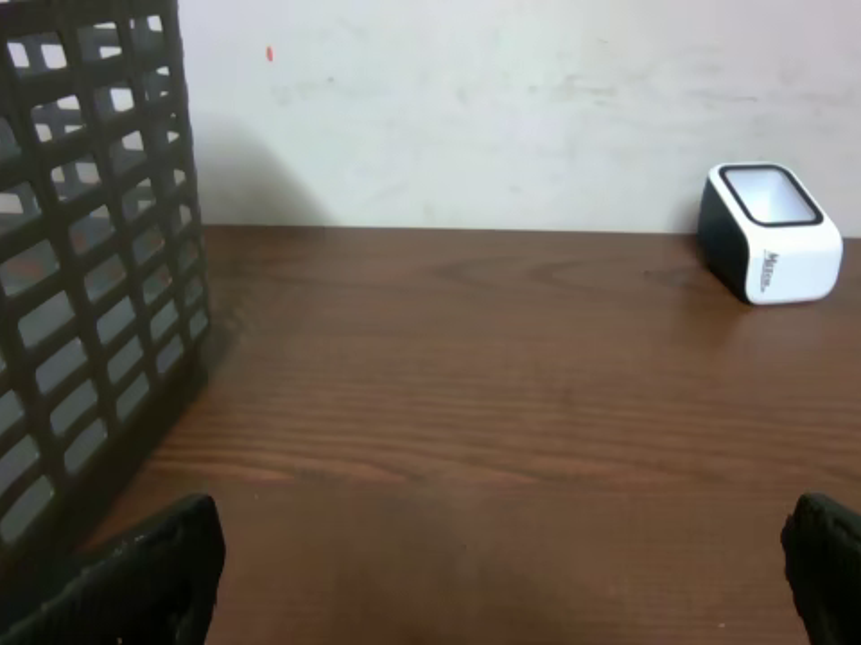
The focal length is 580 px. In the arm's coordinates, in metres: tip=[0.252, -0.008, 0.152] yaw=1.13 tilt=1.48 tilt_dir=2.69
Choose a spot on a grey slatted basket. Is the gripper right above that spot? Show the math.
Grey slatted basket: pixel (67, 294)
Going straight down, the gripper lands: below the picture
Error right in the picture ≈ -0.175 m
Error up in the picture ≈ 0.146 m
Picture right, in the arm's axes = (cos(yaw), sin(yaw)) = (cos(1.13), sin(1.13)) = (0.427, 0.904)
Picture up, in the arm's axes = (-sin(yaw), cos(yaw)) = (-0.904, 0.427)
Move = error right × picture right + error up × picture up = -0.175 × (0.427, 0.904) + 0.146 × (-0.904, 0.427) = (-0.207, -0.096) m
Target = tip + move = (0.252, -0.008) + (-0.207, -0.096) = (0.045, -0.104) m
Length of the move = √((-0.207)² + (-0.096)²) = 0.228 m
Lined up (within 0.02 m)? 0.228 ≥ 0.02, so no
